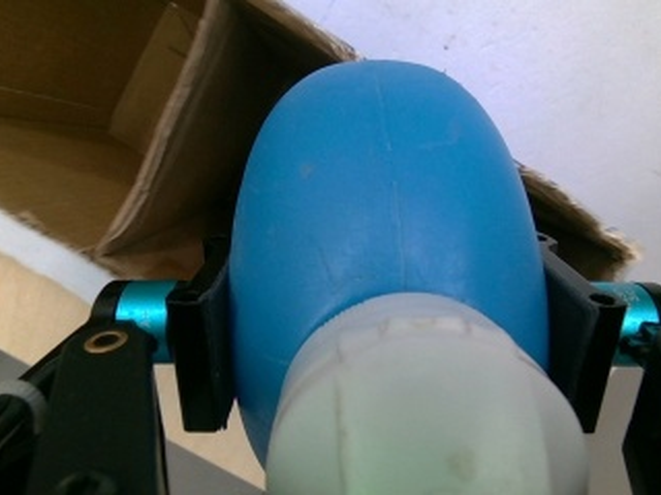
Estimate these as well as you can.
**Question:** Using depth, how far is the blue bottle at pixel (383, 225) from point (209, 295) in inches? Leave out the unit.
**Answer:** 1.4

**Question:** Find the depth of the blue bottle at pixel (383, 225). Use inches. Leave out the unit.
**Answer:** 3.1

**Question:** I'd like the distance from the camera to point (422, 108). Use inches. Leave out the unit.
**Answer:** 3.5

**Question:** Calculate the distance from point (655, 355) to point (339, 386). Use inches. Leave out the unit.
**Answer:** 2.1

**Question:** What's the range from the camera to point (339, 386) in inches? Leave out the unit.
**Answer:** 2.2

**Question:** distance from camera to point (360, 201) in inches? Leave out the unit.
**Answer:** 3.1

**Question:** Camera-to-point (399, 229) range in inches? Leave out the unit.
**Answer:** 3.1

